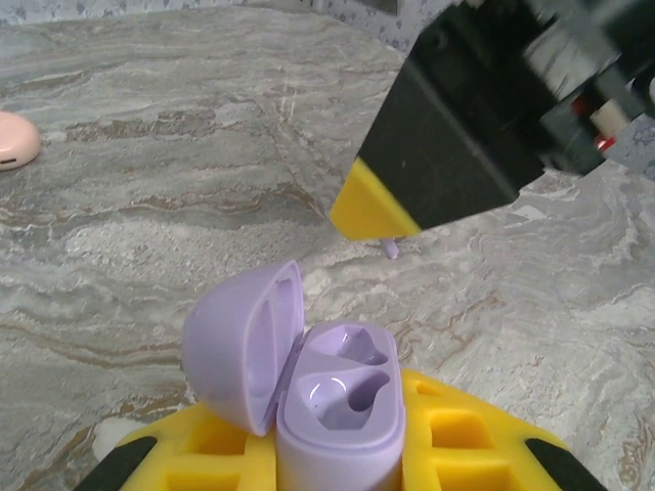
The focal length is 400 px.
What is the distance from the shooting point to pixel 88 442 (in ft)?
0.556

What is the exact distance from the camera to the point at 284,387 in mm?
66

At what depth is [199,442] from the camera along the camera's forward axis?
64 mm

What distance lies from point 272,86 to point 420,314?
0.297 meters

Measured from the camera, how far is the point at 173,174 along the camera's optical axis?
29.8 cm

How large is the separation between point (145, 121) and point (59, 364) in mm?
219

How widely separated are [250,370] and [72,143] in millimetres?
309

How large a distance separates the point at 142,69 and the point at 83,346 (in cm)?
30.4

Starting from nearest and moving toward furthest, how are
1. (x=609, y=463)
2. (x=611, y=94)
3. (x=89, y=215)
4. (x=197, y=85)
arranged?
(x=611, y=94) < (x=609, y=463) < (x=89, y=215) < (x=197, y=85)

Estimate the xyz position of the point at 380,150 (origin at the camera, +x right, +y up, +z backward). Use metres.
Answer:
(0.017, 0.030, -0.125)

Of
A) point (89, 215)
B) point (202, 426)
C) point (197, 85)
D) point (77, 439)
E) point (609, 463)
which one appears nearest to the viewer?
point (202, 426)

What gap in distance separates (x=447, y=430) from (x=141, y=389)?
16.7cm

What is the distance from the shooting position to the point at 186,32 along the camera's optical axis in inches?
18.72

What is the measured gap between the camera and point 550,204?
0.397 meters

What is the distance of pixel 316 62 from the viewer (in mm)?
499

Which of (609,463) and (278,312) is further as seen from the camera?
(609,463)

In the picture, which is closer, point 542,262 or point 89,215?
point 89,215

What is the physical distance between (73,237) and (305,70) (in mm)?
339

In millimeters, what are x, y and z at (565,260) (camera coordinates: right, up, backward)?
(203, -12, -337)

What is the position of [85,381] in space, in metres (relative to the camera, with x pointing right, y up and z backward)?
(-0.112, -0.063, -0.186)

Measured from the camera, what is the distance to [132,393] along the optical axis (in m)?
0.187

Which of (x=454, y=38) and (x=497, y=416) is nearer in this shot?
(x=497, y=416)

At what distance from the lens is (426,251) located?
30.4 cm
